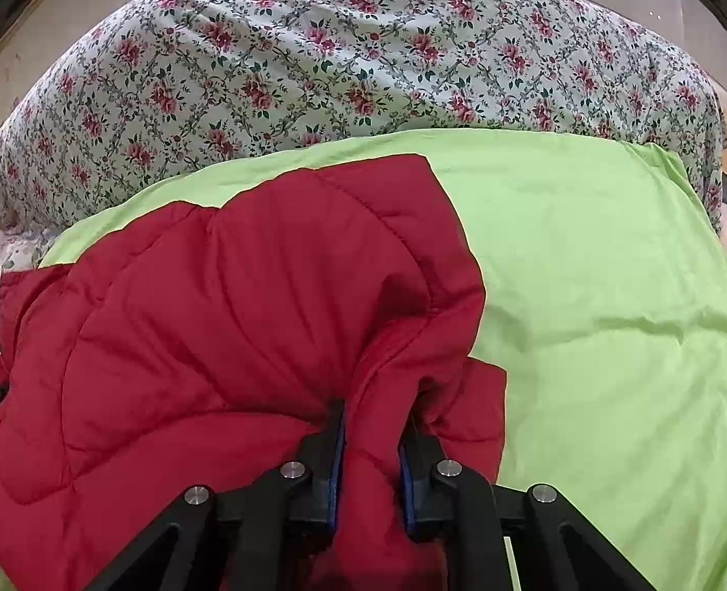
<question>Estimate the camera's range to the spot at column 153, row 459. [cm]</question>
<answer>8.1</answer>
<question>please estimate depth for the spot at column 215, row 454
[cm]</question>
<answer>8.5</answer>
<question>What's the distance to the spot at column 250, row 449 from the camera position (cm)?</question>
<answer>8.9</answer>
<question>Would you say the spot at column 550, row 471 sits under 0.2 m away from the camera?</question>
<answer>Yes.</answer>
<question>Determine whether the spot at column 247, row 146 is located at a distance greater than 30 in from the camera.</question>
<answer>No.</answer>
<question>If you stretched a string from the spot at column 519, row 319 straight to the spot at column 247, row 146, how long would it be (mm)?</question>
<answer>432</answer>
